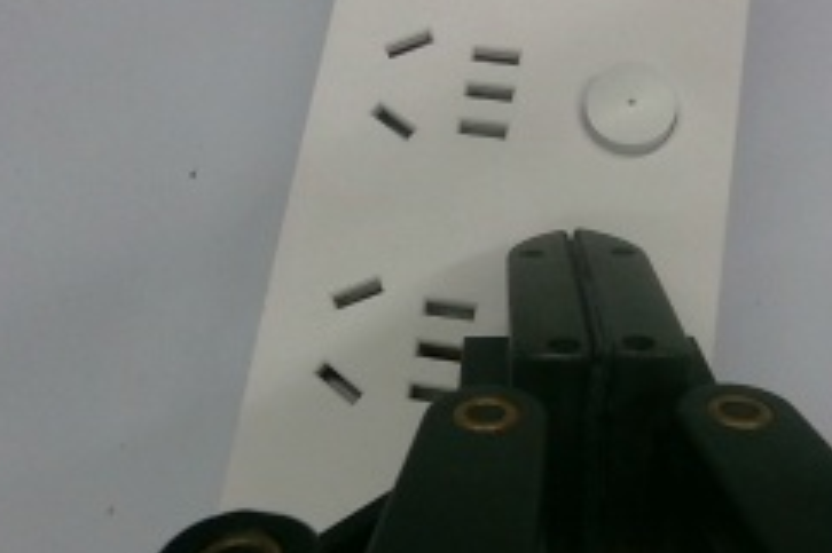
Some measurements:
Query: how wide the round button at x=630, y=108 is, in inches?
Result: about 0.6 in
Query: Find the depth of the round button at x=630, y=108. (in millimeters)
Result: about 114 mm
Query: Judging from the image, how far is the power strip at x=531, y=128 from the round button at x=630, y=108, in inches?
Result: about 0.6 in
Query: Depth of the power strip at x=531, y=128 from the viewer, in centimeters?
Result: about 11.5 cm
